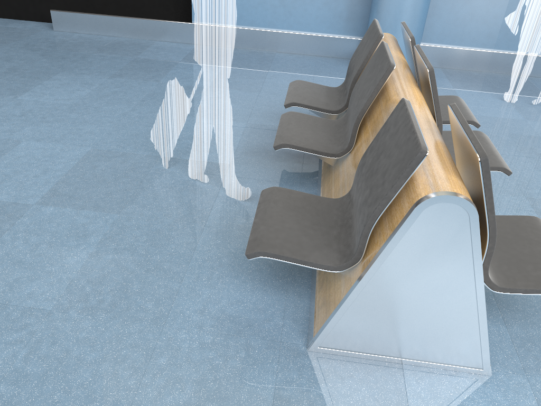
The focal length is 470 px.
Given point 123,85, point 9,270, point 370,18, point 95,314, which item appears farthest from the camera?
point 370,18

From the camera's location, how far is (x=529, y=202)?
3021 millimetres

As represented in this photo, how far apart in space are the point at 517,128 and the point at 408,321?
10.0 ft

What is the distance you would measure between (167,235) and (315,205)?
857 millimetres

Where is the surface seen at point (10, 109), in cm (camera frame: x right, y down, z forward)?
(-207, -74, 374)

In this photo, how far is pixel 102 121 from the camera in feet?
12.0

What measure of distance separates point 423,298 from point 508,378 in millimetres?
542

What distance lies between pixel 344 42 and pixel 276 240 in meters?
4.35

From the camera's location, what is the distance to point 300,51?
568 centimetres

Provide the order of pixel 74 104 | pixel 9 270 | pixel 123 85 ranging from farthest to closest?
1. pixel 123 85
2. pixel 74 104
3. pixel 9 270

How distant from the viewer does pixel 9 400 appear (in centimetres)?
163

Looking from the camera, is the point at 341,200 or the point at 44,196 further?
the point at 44,196

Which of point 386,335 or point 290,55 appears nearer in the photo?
point 386,335

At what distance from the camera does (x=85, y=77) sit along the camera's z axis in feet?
14.7

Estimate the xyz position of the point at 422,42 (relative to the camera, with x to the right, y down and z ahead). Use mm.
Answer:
(1786, -1878, 5489)

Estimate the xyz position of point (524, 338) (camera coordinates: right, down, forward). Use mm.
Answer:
(1102, 587, 2030)

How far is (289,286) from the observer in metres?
2.21

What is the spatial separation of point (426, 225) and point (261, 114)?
2669mm

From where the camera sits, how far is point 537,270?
1791 mm

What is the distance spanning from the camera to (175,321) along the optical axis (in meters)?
1.98

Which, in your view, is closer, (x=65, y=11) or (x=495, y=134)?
(x=495, y=134)

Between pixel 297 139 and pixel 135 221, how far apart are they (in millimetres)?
1004

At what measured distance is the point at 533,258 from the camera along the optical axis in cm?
185
